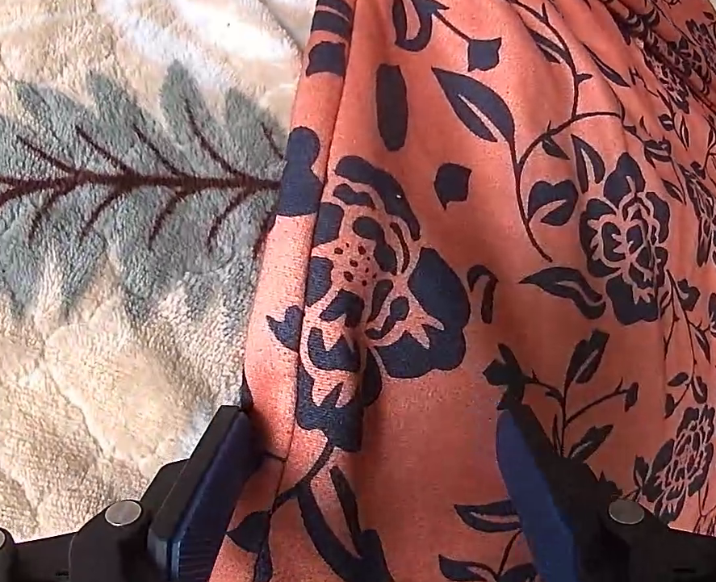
In this image, the depth of the orange floral garment at x=528, y=217 is roughly 147 millimeters.
Measured from the camera, point x=307, y=365 is 106 millimeters away.
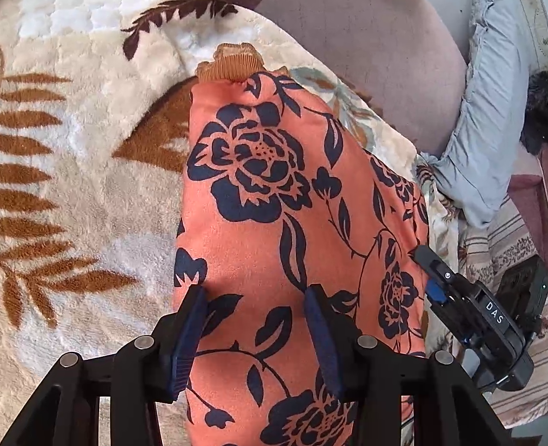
In this image, the depth of point x=265, y=437 is roughly 91 millimeters.
Measured from the camera, point x=118, y=226 is 105 millimeters away.
